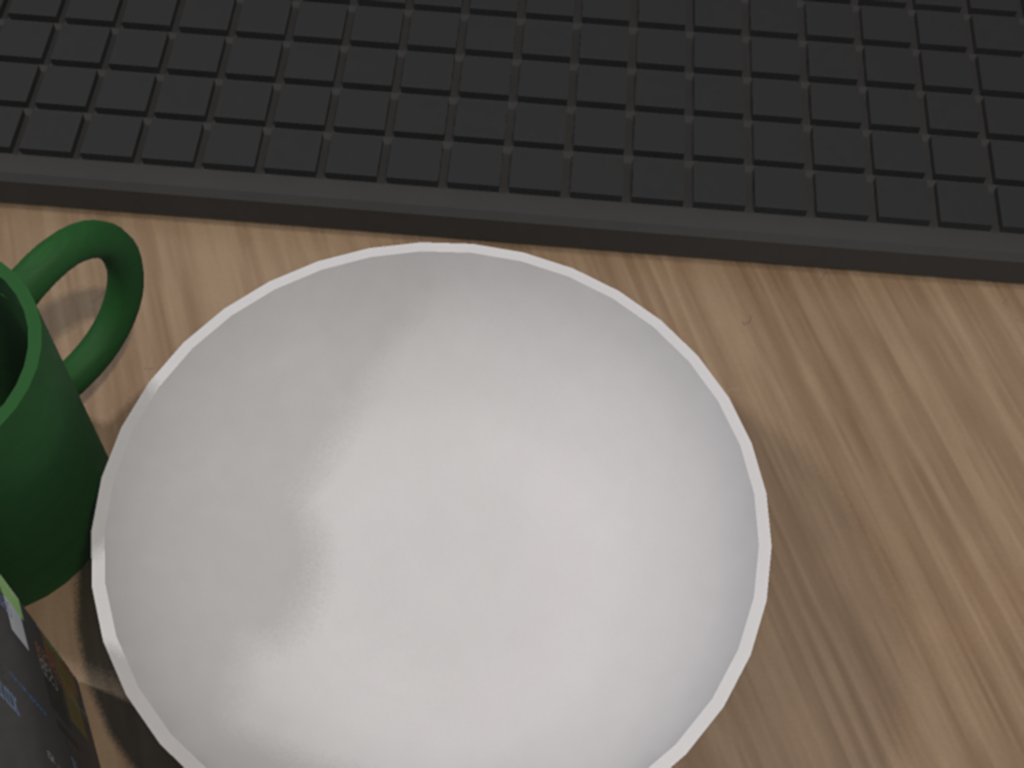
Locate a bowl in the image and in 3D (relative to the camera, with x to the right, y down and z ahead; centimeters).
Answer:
[431,525], at (-2.2, 3.9, 36.7)

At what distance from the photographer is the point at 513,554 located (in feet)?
1.193

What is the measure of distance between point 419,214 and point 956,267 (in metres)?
0.167

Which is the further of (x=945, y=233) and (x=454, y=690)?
(x=945, y=233)

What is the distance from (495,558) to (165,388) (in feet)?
0.321

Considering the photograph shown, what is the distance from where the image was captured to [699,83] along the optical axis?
0.438m

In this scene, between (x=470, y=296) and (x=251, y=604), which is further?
(x=470, y=296)

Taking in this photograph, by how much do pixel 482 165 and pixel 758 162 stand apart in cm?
8.7

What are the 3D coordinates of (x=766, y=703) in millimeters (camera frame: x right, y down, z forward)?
(66, 83, 348)

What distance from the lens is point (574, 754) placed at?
32.4 cm

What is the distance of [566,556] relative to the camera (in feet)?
1.192

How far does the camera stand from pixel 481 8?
45.3cm

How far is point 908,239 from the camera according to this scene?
0.411 metres

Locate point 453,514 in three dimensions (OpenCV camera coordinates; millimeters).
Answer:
(-16, 36, 369)

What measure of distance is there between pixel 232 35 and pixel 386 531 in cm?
18.6

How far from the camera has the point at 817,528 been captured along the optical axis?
375 millimetres

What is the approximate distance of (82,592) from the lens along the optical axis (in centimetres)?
35.8

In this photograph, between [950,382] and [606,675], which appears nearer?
[606,675]
